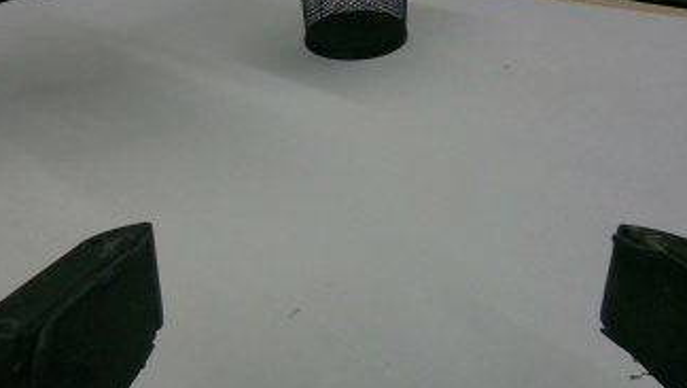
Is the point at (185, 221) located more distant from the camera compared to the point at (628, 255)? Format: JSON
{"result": true}
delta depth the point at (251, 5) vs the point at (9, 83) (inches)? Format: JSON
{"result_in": 4}
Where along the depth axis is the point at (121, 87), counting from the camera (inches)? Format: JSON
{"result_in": 13}
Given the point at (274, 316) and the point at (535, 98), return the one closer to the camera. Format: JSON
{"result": "point at (274, 316)"}
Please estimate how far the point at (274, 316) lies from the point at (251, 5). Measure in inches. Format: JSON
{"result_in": 14}
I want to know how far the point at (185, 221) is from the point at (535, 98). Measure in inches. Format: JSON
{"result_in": 9}
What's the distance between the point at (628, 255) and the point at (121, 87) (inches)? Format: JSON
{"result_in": 14}
